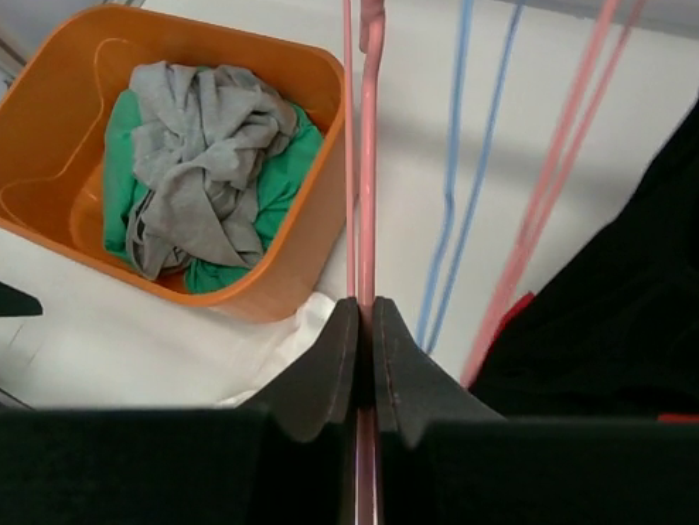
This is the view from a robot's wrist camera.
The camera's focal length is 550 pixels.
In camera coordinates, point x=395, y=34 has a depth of 72.1 cm.
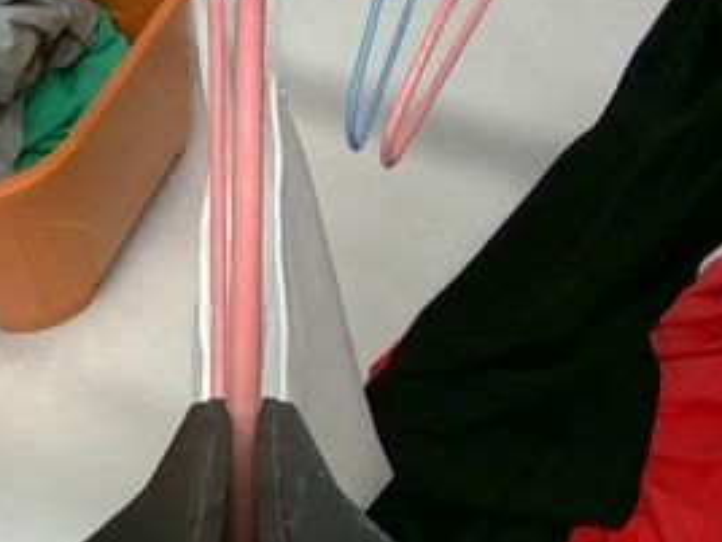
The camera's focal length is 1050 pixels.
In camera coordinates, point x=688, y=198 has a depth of 40.9 cm.
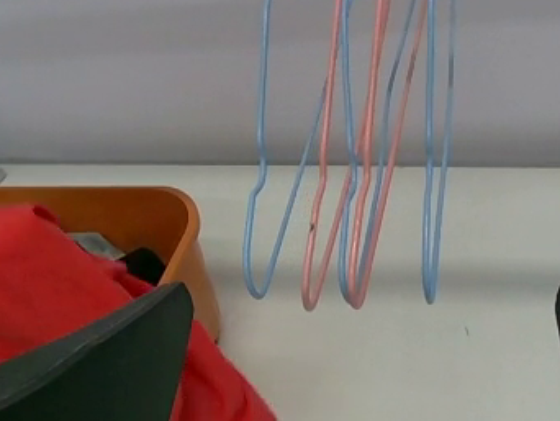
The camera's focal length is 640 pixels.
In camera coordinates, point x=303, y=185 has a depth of 91.0 cm.
